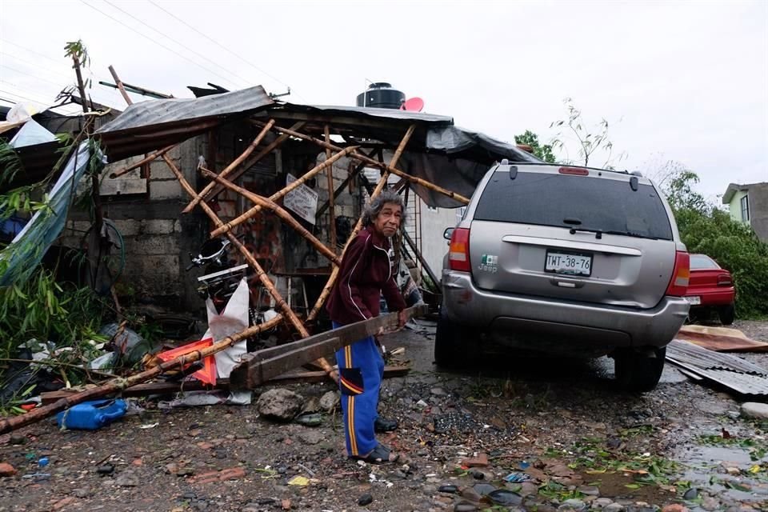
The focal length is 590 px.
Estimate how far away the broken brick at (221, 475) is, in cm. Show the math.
Edges: (189, 480), (245, 471)
Physical size ≈ 33.2 cm
Size in the image = √((245 − 189)² + (480 − 471)²) = 57 px
Distance = focal length × physical size ÷ size in the image = 590 × 33.2 ÷ 57 = 343.6 cm
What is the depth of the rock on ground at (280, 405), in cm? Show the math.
Edges: (256, 403), (303, 403)
Physical size ≈ 35.1 cm
Size in the image = 303 − 256 = 47 px
Distance = focal length × physical size ÷ size in the image = 590 × 35.1 ÷ 47 = 440.6 cm
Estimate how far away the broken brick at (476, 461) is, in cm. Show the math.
Edges: (461, 462), (488, 460)
Physical size ≈ 16.7 cm
Size in the image = √((488 − 461)² + (462 − 460)²) = 27 px
Distance = focal length × physical size ÷ size in the image = 590 × 16.7 ÷ 27 = 364.9 cm
